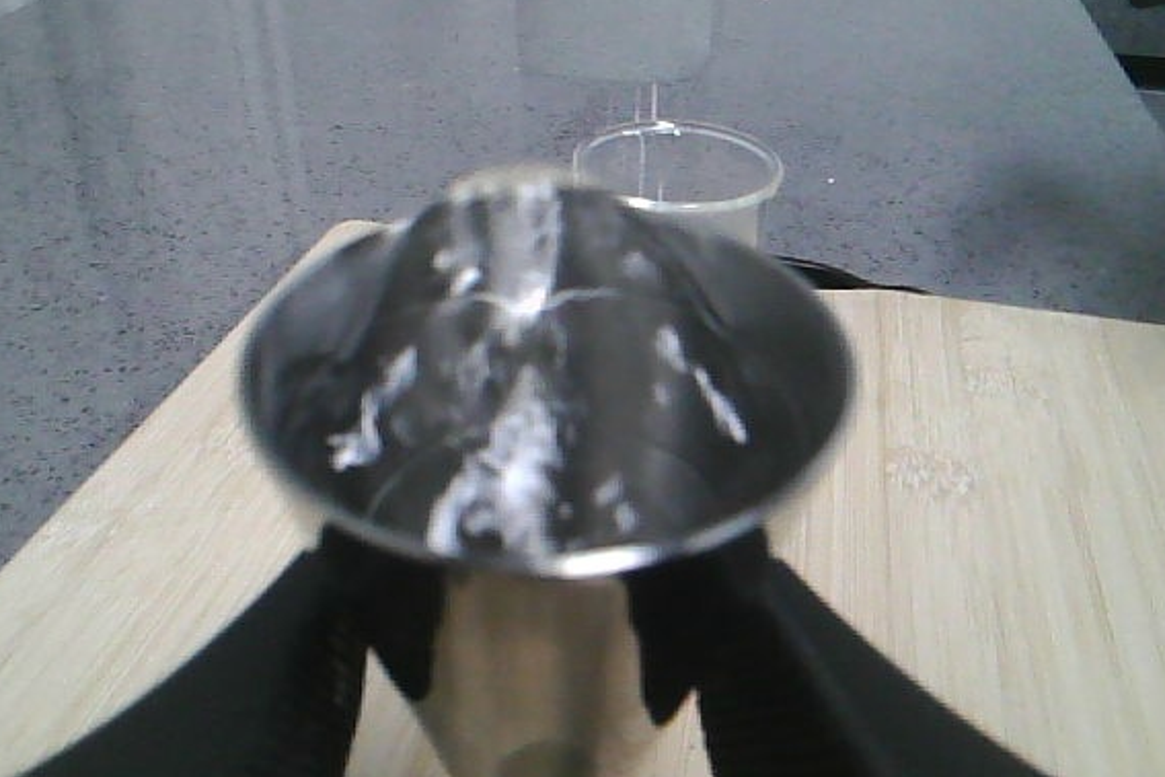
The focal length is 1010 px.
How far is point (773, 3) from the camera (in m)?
0.64
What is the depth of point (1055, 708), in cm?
18.4
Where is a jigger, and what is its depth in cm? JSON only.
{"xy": [533, 395], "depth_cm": 11.1}
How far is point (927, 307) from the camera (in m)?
0.30
